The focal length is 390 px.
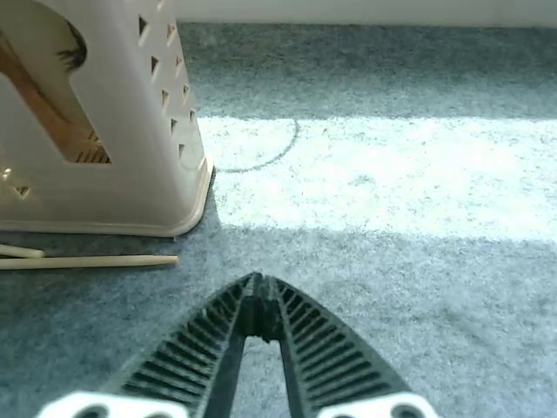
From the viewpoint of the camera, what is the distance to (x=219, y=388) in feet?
0.268

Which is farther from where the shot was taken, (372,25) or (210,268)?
(372,25)

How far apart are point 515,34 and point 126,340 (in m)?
0.434

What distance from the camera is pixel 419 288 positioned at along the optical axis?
20.8cm

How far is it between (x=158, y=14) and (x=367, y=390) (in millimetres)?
150

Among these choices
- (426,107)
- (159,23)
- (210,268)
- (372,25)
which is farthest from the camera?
(372,25)

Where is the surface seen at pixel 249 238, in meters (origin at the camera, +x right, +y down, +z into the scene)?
(-0.023, 0.016, 0.226)

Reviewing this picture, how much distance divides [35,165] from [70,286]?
64mm

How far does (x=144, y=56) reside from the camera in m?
0.146

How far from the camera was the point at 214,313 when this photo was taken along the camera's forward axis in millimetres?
100

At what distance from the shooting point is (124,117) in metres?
0.161

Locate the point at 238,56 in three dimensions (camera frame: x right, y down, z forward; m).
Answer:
(-0.044, -0.137, 0.352)

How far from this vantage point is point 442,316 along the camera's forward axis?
0.651ft

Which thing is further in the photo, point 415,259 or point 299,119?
point 299,119

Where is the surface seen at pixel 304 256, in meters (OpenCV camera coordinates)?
(0.009, 0.026, 0.219)

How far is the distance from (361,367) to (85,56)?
13.7cm

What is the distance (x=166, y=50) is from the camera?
164mm

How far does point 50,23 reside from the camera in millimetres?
133

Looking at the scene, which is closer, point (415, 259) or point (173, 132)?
point (173, 132)

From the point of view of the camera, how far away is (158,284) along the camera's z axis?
0.206m

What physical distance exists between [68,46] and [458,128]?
25.6 cm

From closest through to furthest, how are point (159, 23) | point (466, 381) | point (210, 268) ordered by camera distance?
1. point (159, 23)
2. point (466, 381)
3. point (210, 268)
